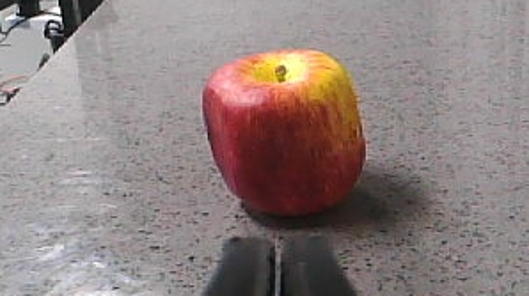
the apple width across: 6.5 centimeters
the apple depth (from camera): 35.7 centimeters
